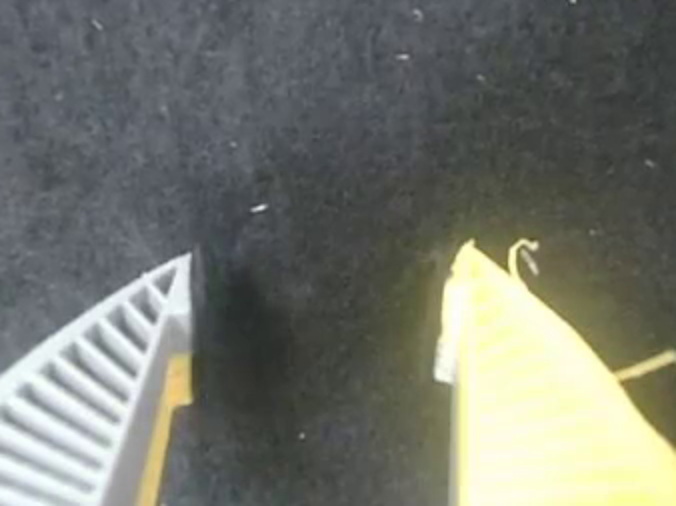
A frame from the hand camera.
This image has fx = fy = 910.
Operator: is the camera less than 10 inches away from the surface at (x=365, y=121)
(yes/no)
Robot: yes
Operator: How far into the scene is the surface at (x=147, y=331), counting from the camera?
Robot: ~109 millimetres
